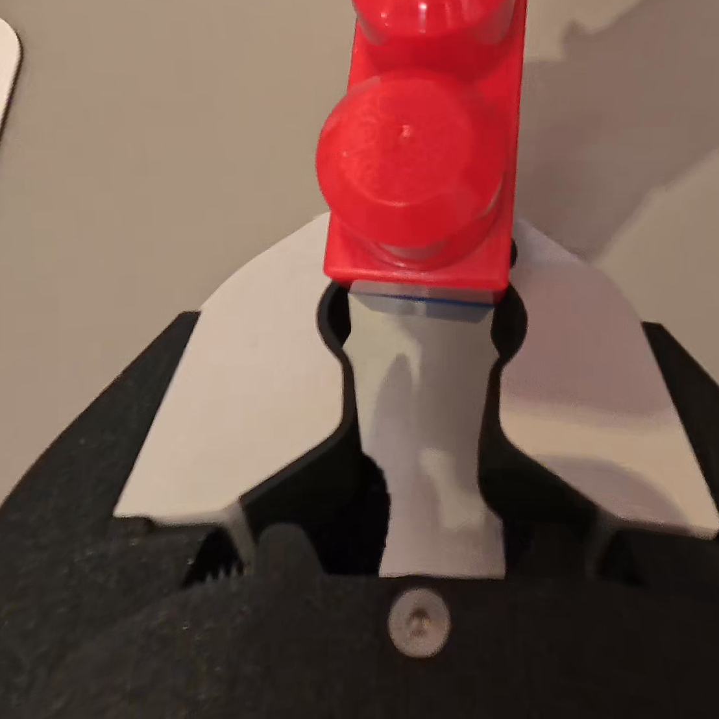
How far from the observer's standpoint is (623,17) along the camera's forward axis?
0.237m

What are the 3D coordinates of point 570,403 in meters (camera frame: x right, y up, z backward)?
(0.031, -0.006, -0.076)

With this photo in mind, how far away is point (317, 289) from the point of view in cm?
10.0

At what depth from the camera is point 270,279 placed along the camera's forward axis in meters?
0.103

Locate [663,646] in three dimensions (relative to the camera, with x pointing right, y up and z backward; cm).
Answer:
(2.8, -2.6, -5.1)

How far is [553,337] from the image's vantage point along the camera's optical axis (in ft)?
0.284

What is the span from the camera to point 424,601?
5.7 centimetres

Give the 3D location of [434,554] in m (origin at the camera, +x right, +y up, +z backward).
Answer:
(0.036, -0.084, -0.252)

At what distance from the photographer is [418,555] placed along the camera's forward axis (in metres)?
0.254

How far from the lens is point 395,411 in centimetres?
25.7

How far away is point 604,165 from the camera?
239mm

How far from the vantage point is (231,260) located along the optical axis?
0.275m
